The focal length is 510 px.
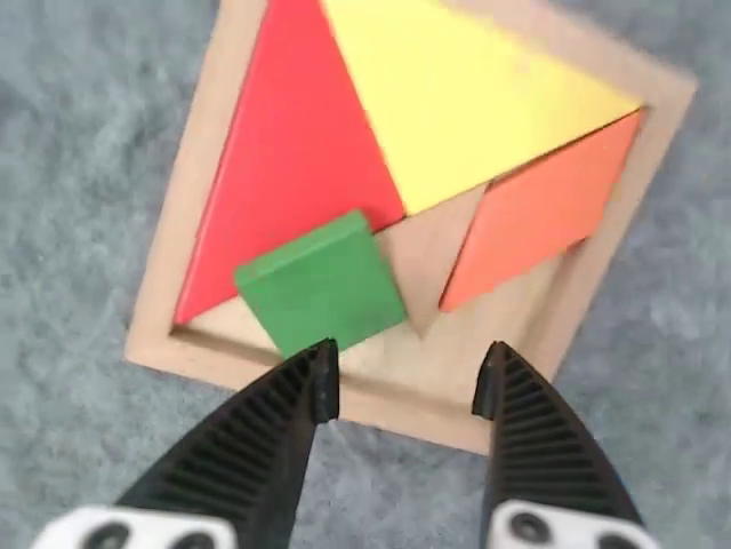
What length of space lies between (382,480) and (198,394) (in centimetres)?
6.6

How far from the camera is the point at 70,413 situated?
0.484 feet

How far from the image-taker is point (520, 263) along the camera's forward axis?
0.15 m

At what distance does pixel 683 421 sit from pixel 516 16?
148 mm

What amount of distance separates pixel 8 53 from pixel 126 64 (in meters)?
0.03

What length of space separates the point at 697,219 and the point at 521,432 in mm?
110

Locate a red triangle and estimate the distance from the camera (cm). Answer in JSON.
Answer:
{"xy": [292, 149], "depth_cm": 12.8}

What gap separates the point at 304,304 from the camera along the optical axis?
0.14 m

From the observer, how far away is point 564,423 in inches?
3.83

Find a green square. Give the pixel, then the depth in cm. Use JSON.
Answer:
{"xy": [320, 285], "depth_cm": 13.3}

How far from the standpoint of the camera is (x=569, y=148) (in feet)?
0.46

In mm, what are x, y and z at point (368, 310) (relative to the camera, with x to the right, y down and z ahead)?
(-2, 10, 139)

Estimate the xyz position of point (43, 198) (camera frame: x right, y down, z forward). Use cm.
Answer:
(-8.5, -2.0, 13.2)

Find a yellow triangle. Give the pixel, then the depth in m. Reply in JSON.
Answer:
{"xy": [457, 92], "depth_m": 0.131}

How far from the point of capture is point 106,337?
144mm

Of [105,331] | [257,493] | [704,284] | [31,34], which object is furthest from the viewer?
[704,284]

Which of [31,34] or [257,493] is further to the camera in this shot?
[31,34]

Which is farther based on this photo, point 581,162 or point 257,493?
point 581,162

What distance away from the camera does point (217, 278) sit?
0.444ft

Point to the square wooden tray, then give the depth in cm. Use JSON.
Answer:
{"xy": [189, 236], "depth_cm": 13.4}

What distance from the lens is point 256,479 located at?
0.273 feet
